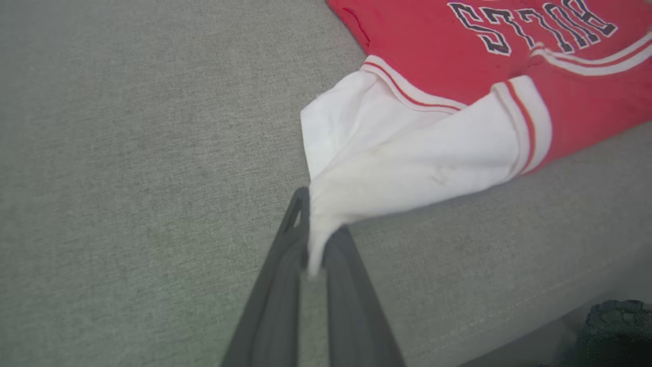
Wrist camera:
1. Camera-to-surface at (78, 130) range?
About 15.1 cm.
2. Camera-to-surface at (132, 88) range?
About 16.5 cm.
3. Camera-to-surface at (498, 52) range?
About 18.8 cm.
4. Camera-to-surface at (98, 305) range?
About 11.6 cm.
